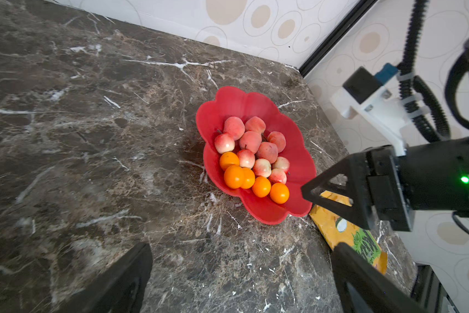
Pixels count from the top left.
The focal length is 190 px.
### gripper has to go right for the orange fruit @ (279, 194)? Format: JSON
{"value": true}

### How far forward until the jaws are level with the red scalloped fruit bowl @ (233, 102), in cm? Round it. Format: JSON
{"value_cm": 30}

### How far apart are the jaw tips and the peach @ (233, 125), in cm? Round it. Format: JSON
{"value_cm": 26}

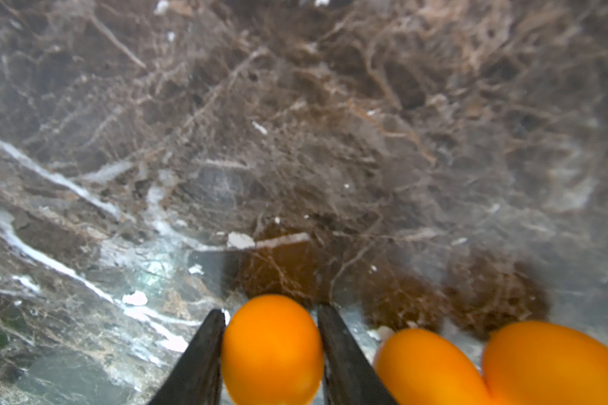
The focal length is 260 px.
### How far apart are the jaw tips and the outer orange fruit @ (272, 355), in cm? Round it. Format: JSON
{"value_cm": 2}

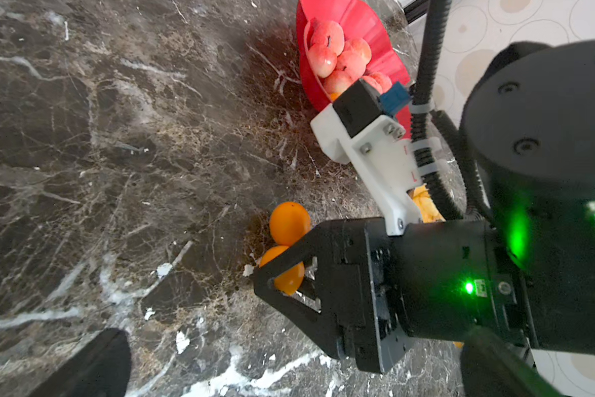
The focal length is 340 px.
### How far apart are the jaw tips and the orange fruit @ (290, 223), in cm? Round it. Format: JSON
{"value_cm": 16}

